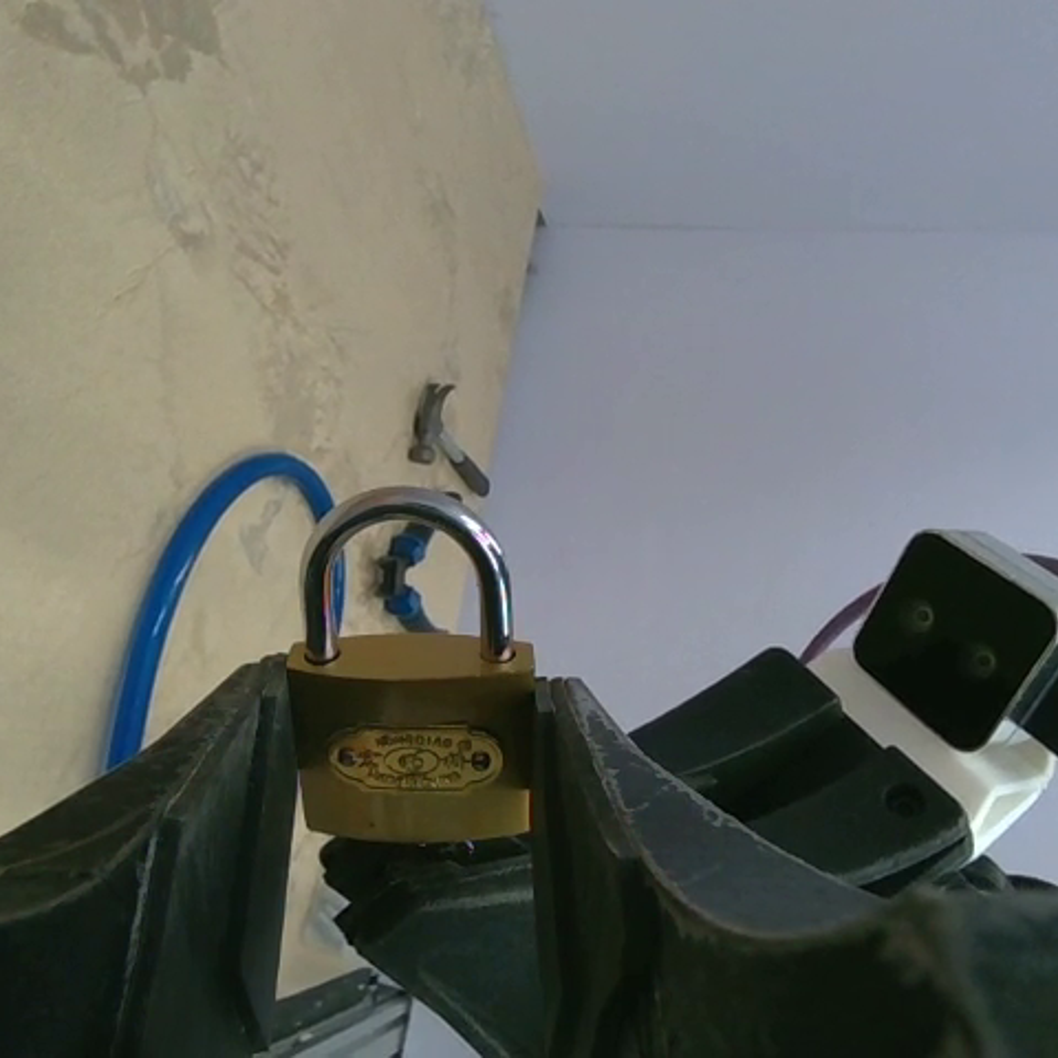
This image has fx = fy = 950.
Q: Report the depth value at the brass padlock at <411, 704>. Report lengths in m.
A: Approximately 0.133 metres.
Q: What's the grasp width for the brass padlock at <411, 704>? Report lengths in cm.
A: Approximately 3.5 centimetres.
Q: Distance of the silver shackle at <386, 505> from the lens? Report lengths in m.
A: Approximately 0.126 metres.
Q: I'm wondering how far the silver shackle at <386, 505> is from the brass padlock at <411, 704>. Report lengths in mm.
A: Approximately 28 millimetres.
